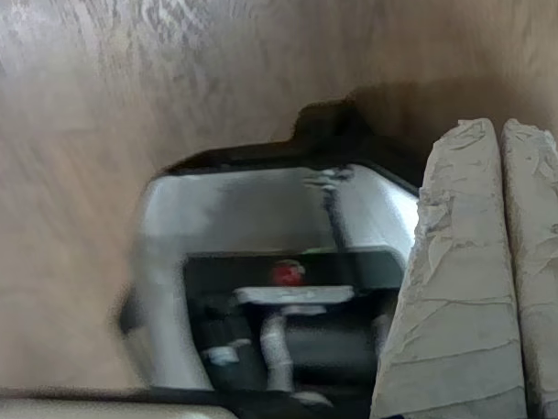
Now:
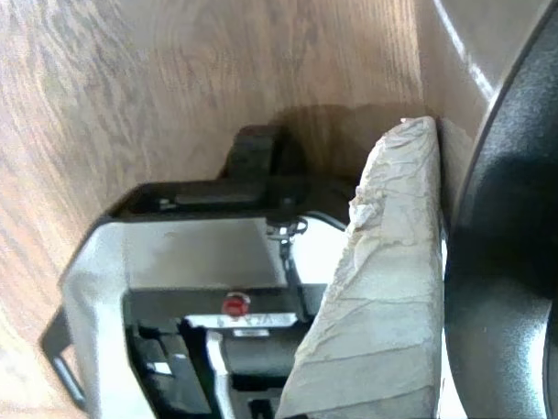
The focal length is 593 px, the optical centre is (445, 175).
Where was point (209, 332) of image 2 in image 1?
[268, 309]
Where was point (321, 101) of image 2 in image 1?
[390, 78]
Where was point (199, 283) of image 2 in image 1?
[252, 248]
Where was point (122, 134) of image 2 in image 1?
[207, 124]
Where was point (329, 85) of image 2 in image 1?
[398, 61]
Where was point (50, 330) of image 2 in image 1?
[123, 314]
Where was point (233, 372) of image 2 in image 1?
[297, 361]
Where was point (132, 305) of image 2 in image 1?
[191, 275]
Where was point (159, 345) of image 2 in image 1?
[223, 324]
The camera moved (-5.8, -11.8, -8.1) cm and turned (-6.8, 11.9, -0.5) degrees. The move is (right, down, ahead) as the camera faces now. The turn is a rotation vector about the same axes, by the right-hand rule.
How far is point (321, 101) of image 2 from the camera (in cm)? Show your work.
In image 1: (390, 78)
Lens distortion: small
Corrected for the turn = (390, 78) rotated by (6.8, -11.9, 0.5) degrees = (259, -3)
Disparity in y = -3 − 101 = -104 px
Pixels from centre = -3 − 175 = -178 px
Depth = (focal length × move down − pixels from centre × move ahead) ÷ disparity = (593 × (-11.8) − (-178) × (-8.1)) ÷ (-104) = (-6997.4 − 1441.8) ÷ (-104) = -8439.2 ÷ (-104) = 81.1 cm
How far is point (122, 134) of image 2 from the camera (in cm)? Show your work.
In image 1: (207, 124)
Lens distortion: small
Corrected for the turn = (207, 124) rotated by (6.8, -11.9, 0.5) degrees = (43, 38)
Disparity in y = 38 − 134 = -96 px
Pixels from centre = 38 − 175 = -137 px
Depth = (focal length × move down − pixels from centre × move ahead) ÷ disparity = (593 × (-11.8) − (-137) × (-8.1)) ÷ (-96) = (-6997.4 − 1109.7) ÷ (-96) = -8107.1 ÷ (-96) = 84.4 cm
